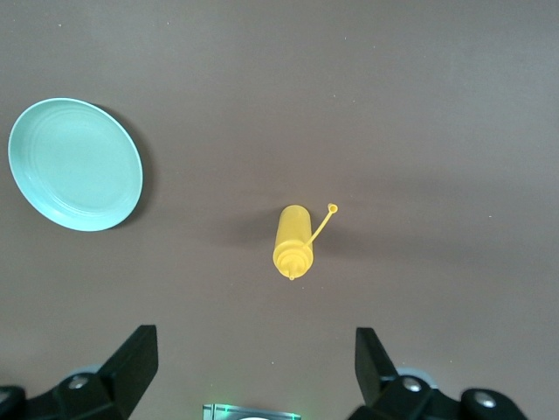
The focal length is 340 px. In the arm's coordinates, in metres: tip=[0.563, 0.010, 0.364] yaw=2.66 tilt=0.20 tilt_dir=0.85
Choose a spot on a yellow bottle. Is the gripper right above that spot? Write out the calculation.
Yellow bottle: at (293, 257)
Spot straight below the gripper: (283, 177)
Error right in the image ~ 0.017 m
Error up in the image ~ -0.059 m
Image right, in the arm's axes = (cos(yaw), sin(yaw)) = (cos(2.66), sin(2.66)) = (-0.886, 0.463)
Image up, in the arm's axes = (-sin(yaw), cos(yaw)) = (-0.463, -0.886)
Move = error right * image right + error up * image up = 0.017 * (-0.886, 0.463) + (-0.059) * (-0.463, -0.886) = (0.012, 0.060) m
New position = tip + move = (0.563, 0.010) + (0.012, 0.060) = (0.575, 0.070) m
Length of the move = sqrt(0.012**2 + 0.060**2) = 0.061 m
Lined up (within 0.02 m)? 0.061 >= 0.02, so no
